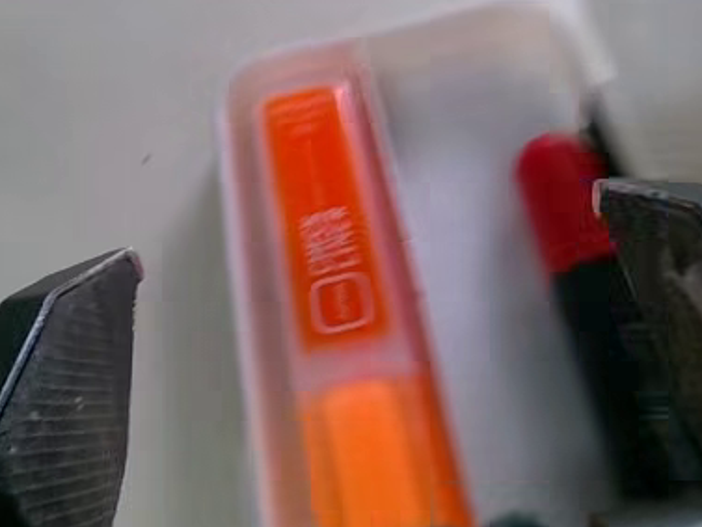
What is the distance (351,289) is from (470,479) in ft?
0.149

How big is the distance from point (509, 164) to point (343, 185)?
0.044 metres

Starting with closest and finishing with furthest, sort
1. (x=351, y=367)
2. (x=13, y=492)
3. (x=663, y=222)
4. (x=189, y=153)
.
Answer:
1. (x=13, y=492)
2. (x=663, y=222)
3. (x=351, y=367)
4. (x=189, y=153)

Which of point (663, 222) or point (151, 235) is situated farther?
point (151, 235)

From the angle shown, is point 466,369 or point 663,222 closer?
point 663,222

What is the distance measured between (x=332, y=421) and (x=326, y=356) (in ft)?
0.043

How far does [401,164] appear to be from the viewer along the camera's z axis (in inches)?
7.30

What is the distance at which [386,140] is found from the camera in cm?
17.6

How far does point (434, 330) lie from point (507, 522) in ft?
0.354

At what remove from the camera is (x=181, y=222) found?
182 mm

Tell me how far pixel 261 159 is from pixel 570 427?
0.296 feet

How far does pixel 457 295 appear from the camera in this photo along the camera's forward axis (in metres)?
0.171

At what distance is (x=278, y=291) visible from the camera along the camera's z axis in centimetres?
16.2

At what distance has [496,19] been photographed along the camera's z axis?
0.200 metres

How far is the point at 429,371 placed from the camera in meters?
0.152

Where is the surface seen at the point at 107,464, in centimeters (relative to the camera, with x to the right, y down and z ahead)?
(-2.7, 2.3, 8.3)

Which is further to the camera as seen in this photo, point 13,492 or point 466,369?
point 466,369

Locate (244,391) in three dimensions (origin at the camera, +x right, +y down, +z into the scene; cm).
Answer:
(-2.3, 2.8, 16.1)

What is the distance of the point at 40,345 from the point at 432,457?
0.297 ft

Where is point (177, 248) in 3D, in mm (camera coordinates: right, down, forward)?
(-43, -4, 179)

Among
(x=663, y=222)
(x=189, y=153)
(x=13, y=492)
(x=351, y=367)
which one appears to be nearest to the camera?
(x=13, y=492)

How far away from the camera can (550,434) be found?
0.156 metres

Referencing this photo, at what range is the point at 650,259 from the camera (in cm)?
9.2
